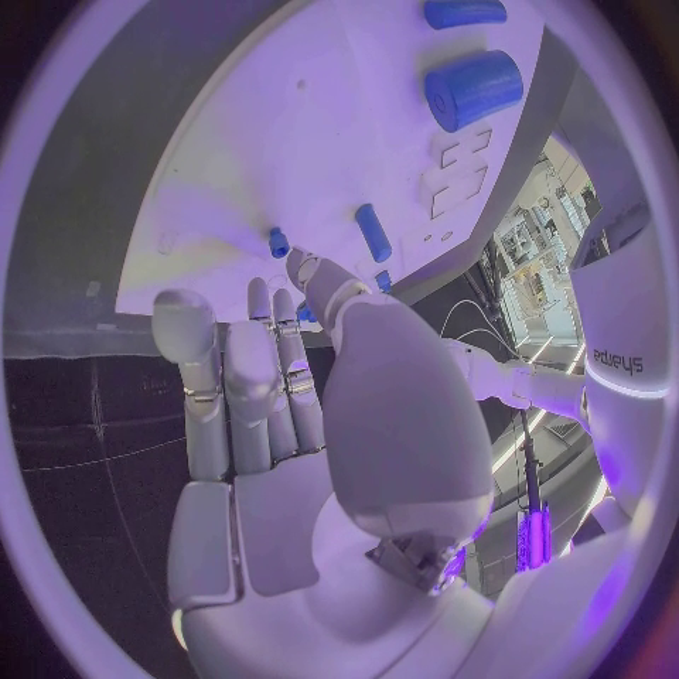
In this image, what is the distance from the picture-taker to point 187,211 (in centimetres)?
9.0

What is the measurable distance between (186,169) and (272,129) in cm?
4.9

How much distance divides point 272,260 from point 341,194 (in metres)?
0.08

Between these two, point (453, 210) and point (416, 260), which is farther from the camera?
point (416, 260)

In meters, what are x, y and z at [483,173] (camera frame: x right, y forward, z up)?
(0.151, 0.128, 0.132)

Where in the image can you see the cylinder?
(474, 88)

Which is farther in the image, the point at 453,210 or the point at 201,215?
the point at 453,210

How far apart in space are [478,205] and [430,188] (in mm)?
169

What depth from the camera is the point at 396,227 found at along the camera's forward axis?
0.659 ft

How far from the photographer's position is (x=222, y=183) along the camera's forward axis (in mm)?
88

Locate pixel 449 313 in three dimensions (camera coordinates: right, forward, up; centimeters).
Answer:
(47.3, 68.8, 8.1)

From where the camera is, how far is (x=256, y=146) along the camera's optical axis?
0.260 ft

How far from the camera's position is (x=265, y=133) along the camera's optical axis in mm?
76

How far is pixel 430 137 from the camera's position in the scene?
0.11 meters

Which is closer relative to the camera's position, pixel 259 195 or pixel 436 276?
pixel 259 195

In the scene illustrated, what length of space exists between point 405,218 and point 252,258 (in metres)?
0.17

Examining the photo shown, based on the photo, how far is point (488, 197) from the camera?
20.7cm

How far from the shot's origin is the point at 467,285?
0.67m
